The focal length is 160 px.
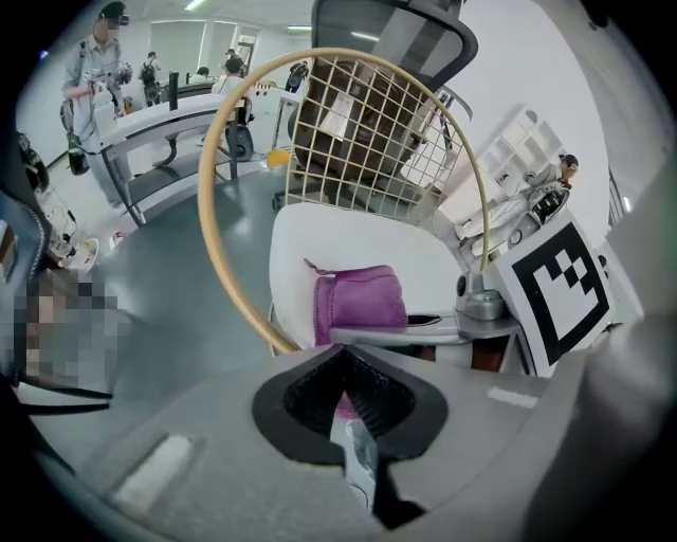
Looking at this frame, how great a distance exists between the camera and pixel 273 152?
1.123 meters

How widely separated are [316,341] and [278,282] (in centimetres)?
6.9

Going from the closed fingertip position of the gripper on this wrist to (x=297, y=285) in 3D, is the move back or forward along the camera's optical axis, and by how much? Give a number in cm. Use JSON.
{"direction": "forward", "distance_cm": 5.4}

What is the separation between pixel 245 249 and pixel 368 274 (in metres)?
0.661

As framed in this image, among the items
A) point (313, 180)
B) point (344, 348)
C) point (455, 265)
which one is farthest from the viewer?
point (313, 180)

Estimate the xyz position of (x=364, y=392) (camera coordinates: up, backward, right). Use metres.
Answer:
(-0.075, -0.082, 0.015)

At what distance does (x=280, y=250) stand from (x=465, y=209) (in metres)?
2.366

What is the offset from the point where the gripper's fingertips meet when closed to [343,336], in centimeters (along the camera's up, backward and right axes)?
(0.2, -0.7, -0.6)

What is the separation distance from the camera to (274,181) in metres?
0.928

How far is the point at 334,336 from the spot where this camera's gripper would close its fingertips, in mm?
19

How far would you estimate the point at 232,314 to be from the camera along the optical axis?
500mm

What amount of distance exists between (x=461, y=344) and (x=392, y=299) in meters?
0.073

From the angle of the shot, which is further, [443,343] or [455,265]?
[455,265]

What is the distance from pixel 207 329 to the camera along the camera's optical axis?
442 mm

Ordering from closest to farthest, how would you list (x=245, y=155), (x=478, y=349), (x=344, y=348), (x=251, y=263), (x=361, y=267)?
(x=478, y=349)
(x=344, y=348)
(x=361, y=267)
(x=251, y=263)
(x=245, y=155)

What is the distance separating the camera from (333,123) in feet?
1.419

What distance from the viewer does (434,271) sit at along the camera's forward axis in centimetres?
30.5

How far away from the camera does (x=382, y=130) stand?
47.4cm

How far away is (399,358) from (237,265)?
691 mm

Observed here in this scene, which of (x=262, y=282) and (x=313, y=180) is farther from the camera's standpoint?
(x=313, y=180)

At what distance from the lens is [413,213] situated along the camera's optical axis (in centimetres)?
155.0

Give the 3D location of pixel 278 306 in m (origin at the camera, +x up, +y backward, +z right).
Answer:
(-0.036, -0.146, -0.059)

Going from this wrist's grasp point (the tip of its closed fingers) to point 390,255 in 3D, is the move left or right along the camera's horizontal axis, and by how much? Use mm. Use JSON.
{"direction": "right", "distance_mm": 87}

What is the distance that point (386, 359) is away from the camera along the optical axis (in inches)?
3.32

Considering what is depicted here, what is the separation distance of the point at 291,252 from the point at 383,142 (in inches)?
24.11

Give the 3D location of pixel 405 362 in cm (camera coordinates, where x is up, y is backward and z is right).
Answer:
(-5.1, -7.7, 3.6)

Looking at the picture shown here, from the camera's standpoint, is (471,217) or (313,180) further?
(471,217)
